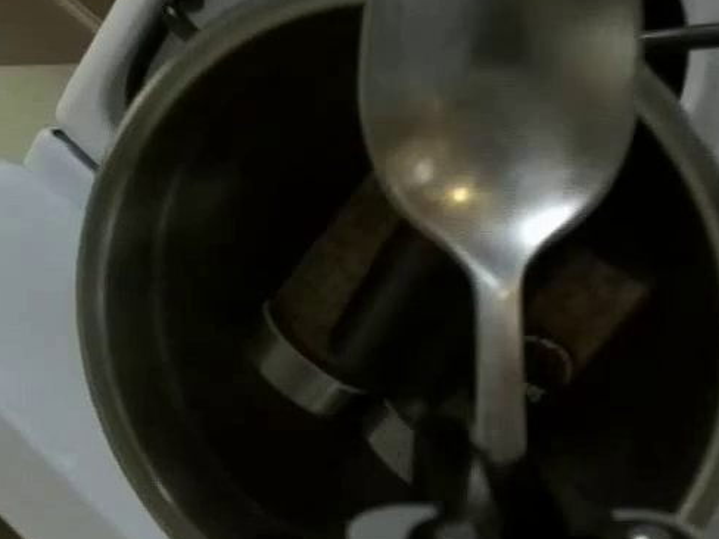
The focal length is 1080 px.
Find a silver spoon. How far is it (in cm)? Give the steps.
Position in the image: (498, 56)
Edge pixels: (367, 146), (623, 155)
Apparent size = √((623 − 367)² + (155 − 146)²) = 256 px
Real size ≈ 3.9 cm
Distance = focal length × real size ÷ apparent size = 1080 × 3.9 ÷ 256 = 16.5 cm
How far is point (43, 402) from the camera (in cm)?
35.2
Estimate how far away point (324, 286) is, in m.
0.299
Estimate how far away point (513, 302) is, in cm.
16.4
